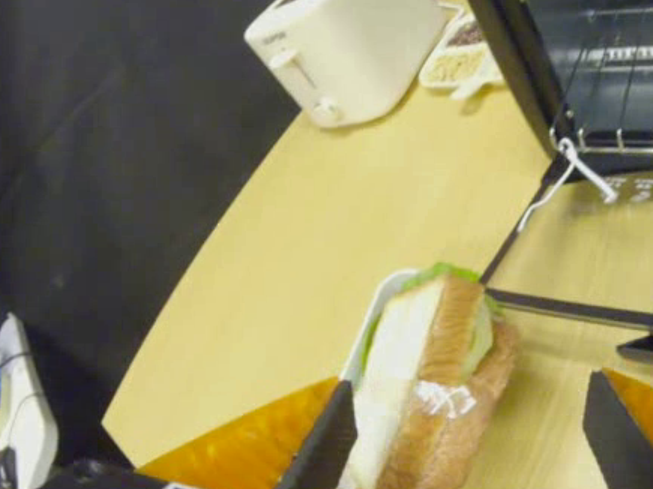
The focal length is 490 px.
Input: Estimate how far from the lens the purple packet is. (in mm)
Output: There isn't a purple packet in this view.
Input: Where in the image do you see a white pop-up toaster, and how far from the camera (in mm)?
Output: (347, 32), 429 millimetres
